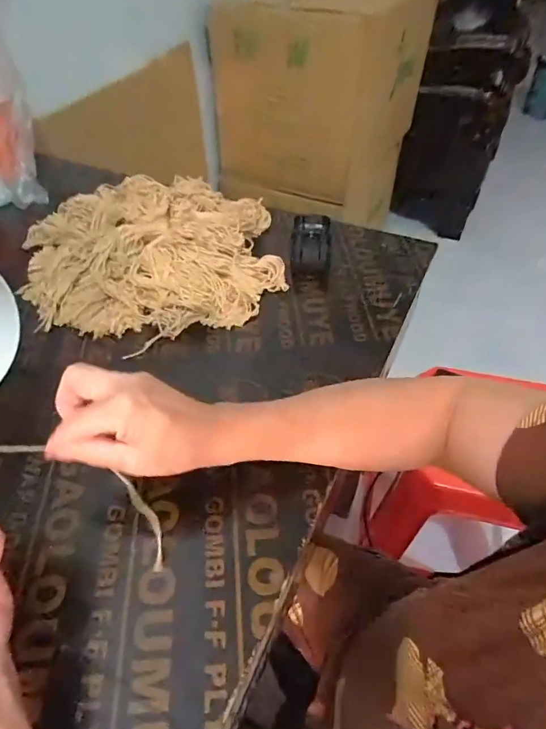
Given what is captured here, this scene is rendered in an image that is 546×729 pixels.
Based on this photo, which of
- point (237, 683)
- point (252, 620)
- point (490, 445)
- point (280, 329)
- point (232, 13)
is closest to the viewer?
point (237, 683)

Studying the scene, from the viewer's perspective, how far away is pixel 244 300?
0.524 meters

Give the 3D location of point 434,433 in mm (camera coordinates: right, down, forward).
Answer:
(132, 59, 359)

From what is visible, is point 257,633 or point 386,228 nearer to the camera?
point 257,633

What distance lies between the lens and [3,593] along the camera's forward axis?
9.61 inches

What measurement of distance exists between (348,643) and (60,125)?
1495mm

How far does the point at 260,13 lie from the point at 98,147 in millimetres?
607

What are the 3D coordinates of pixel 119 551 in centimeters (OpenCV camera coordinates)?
(-12.2, 14.9, 33.2)

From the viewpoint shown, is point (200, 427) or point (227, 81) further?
point (227, 81)

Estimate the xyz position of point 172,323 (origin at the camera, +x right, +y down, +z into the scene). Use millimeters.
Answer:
(-113, -43, 489)

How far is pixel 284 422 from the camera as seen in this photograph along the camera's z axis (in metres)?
0.349

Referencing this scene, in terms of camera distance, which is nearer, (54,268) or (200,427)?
(200,427)

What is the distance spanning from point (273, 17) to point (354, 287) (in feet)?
3.252

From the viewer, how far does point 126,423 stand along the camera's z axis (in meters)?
0.296

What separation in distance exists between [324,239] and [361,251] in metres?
0.054

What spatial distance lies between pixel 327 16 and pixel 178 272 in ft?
3.447

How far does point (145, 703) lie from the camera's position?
0.264 m

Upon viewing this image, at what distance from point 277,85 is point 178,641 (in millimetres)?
1499

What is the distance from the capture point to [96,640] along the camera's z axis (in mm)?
289

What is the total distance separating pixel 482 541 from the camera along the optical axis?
2.755 feet

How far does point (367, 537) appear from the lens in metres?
0.959

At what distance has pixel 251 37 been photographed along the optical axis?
1.200 m

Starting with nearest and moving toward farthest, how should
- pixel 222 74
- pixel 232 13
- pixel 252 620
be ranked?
pixel 252 620 → pixel 232 13 → pixel 222 74
